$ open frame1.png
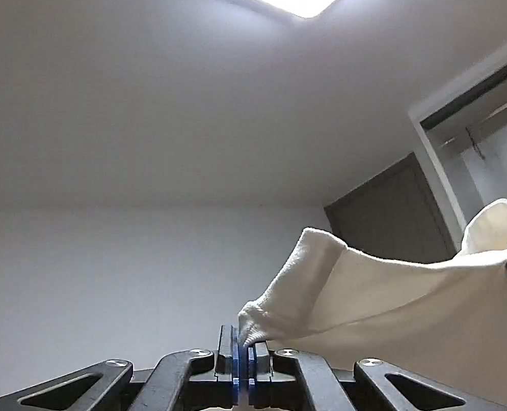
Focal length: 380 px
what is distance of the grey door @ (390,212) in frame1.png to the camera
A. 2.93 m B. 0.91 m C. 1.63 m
A
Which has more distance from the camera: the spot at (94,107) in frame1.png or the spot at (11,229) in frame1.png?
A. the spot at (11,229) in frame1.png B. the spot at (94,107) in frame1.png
A
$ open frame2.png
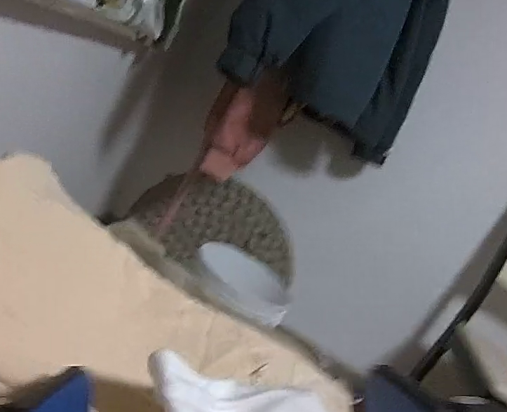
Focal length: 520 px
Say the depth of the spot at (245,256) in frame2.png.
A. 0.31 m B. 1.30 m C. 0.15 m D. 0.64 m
B
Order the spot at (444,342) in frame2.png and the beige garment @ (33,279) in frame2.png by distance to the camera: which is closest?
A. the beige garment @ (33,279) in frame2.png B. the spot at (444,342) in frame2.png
A
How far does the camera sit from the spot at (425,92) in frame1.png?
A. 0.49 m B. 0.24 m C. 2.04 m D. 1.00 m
C
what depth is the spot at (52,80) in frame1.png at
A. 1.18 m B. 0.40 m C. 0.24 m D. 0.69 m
A
